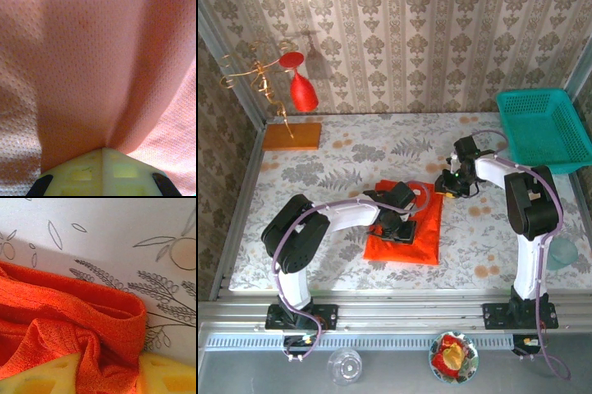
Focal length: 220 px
Fingertips to the t-shirt @ (110, 370), what's the distance in meters? A rough figure will do.
0.01
